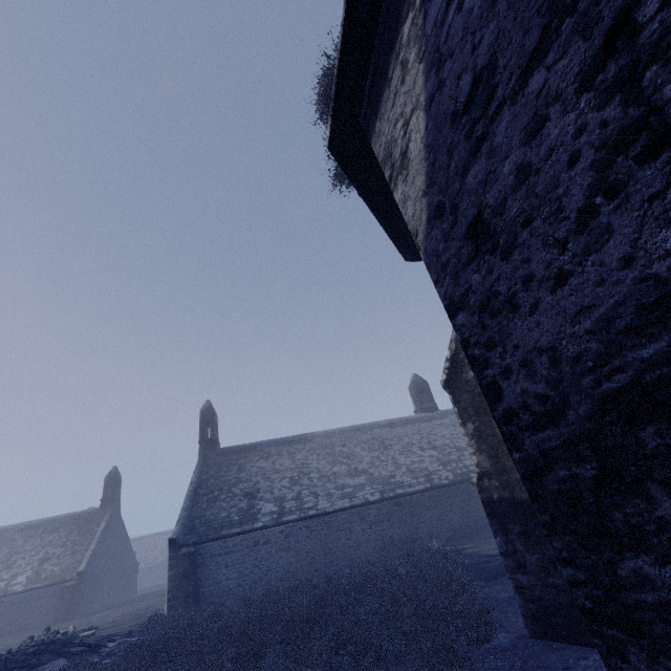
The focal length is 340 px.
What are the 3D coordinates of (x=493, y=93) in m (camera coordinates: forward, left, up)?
(2.55, -1.20, 1.84)

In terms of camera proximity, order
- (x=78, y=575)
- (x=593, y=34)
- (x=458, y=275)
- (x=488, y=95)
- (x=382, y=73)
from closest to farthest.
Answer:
1. (x=593, y=34)
2. (x=488, y=95)
3. (x=458, y=275)
4. (x=382, y=73)
5. (x=78, y=575)

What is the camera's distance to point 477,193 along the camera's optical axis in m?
2.83

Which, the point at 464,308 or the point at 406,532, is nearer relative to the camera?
the point at 464,308

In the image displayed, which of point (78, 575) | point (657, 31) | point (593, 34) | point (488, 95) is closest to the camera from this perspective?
point (657, 31)

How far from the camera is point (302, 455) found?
24.8 metres

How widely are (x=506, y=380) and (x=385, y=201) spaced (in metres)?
4.80

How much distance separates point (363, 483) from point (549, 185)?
21.9 metres

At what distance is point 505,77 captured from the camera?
2420 millimetres

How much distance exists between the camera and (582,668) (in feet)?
13.0

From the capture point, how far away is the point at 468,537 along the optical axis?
18578 millimetres

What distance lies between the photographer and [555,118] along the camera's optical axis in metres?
2.08

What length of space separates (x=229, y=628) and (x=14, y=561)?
37.1m

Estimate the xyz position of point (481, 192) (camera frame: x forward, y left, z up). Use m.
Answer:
(2.78, -1.21, 1.19)

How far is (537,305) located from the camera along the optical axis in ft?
7.74

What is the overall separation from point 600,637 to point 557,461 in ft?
3.57

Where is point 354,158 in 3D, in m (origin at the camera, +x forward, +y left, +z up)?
(5.56, -0.32, 2.93)

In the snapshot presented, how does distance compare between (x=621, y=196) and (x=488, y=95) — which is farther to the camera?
(x=488, y=95)

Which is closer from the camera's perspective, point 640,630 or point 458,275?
point 640,630

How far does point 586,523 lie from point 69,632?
2481cm

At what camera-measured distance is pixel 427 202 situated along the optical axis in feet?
11.8

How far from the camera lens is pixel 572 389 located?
216cm

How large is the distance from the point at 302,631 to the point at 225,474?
18.4 m
